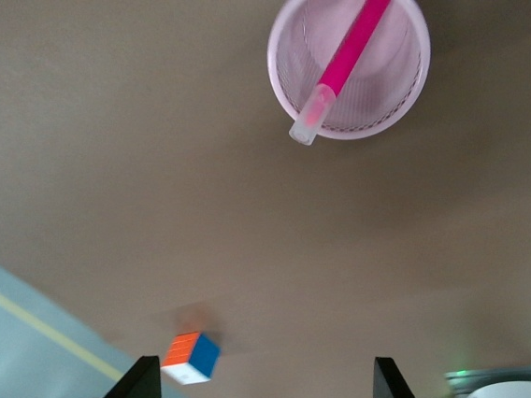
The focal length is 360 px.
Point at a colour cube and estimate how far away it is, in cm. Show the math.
Position in the image: (191, 357)
Edges: (180, 383), (204, 333)
Span in pixels = sqrt((204 - 180)^2 + (383 - 333)^2) = 55 px
Real span: about 9.6 cm
Depth = focal length * real span / span in pixels = 360 * 9.6 / 55 = 62.8 cm
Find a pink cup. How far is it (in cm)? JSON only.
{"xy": [401, 104], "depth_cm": 21.9}
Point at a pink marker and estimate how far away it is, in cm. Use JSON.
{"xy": [340, 70], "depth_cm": 22.7}
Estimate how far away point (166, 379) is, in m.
0.784
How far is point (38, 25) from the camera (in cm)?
30.9
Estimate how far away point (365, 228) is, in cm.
39.9
